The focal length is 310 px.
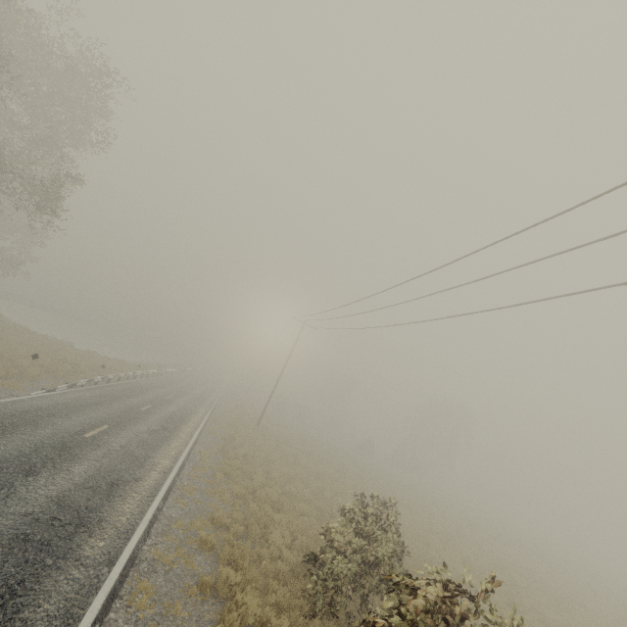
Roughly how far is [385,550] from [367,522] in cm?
74

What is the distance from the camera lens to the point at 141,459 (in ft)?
40.6

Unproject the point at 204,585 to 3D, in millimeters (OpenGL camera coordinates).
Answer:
(-2566, -6385, -7363)

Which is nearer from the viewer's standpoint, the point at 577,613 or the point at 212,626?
the point at 212,626

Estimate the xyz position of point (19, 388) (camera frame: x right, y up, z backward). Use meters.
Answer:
(-13.79, -3.51, -14.69)

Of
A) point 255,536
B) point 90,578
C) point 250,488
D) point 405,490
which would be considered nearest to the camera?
point 90,578

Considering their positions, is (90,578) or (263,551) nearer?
(90,578)

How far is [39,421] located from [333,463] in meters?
23.9

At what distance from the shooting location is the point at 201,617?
6.65 meters

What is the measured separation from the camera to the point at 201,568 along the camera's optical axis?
8.09m

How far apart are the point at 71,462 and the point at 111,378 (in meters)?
15.6

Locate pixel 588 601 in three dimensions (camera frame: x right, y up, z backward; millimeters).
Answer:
(17490, -18301, -19953)

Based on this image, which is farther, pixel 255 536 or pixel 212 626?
pixel 255 536

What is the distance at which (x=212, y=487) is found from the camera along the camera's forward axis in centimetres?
1334

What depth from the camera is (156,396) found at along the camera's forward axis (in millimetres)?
24953

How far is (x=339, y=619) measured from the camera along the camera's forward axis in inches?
323

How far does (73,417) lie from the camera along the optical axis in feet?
44.3

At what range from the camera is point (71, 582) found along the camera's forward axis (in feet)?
19.4

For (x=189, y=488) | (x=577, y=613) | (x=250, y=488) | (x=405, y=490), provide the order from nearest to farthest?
1. (x=189, y=488)
2. (x=250, y=488)
3. (x=577, y=613)
4. (x=405, y=490)
